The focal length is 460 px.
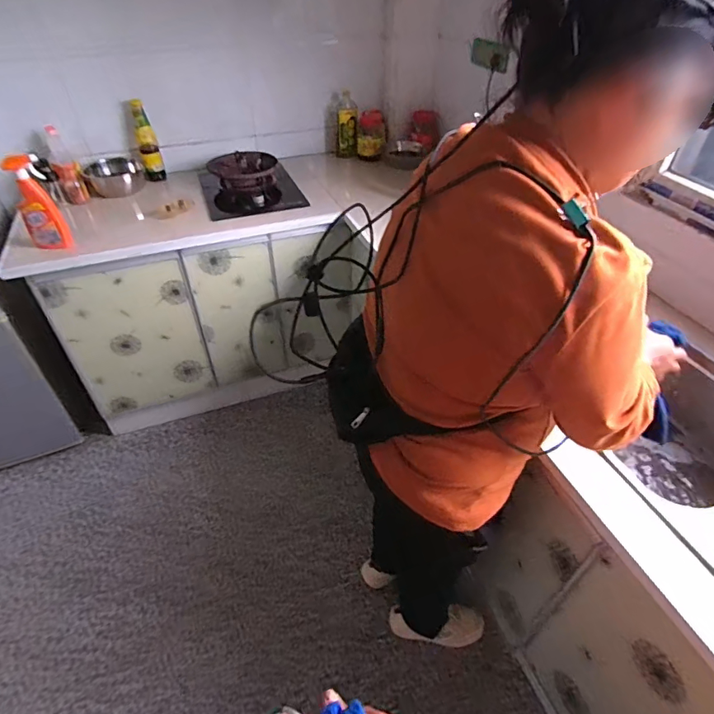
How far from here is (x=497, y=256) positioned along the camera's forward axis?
488 mm

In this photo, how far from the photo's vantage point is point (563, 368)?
20.04 inches

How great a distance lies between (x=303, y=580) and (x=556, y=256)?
1293 mm

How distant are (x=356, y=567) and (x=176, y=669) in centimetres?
55.1

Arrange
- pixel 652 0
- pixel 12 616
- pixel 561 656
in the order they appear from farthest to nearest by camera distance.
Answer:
pixel 12 616
pixel 561 656
pixel 652 0

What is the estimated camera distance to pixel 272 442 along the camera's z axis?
5.961 feet

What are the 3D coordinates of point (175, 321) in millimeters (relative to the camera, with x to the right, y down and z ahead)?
(-615, -121, 1556)

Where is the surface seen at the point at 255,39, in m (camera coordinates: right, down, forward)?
(-0.392, -1.225, 1.773)

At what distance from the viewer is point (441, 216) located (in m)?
0.529

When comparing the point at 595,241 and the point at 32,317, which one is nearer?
the point at 595,241

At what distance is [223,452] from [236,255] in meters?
0.768

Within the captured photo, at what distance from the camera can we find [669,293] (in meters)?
1.164

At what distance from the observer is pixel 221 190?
1.641m

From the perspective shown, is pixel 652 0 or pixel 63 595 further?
pixel 63 595

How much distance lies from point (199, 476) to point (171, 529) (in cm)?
21.5

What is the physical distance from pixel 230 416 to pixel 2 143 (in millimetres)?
1207

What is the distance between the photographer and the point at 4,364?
1.798 metres

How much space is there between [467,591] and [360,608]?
315 millimetres

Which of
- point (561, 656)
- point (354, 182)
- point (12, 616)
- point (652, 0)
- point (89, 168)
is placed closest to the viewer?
point (652, 0)

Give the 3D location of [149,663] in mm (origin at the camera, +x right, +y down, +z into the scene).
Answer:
(-566, 835, 1255)

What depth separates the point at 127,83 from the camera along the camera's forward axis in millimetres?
1700

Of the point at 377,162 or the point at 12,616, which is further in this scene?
the point at 377,162

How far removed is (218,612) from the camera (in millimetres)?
1366
